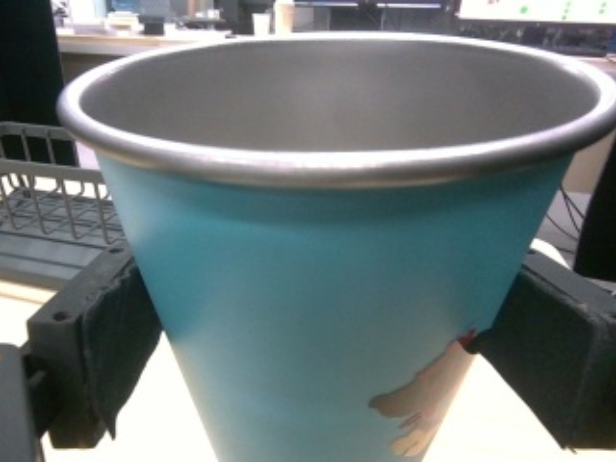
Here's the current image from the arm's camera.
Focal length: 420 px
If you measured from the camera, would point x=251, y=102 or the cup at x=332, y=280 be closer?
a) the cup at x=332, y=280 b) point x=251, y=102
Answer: a)
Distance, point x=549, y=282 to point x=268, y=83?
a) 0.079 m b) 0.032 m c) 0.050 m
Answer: a)
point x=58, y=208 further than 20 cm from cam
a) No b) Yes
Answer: b)
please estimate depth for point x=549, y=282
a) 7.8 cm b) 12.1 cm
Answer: a)
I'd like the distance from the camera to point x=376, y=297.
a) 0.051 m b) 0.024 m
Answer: a)
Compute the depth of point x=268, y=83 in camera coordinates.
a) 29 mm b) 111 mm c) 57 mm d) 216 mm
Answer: b)
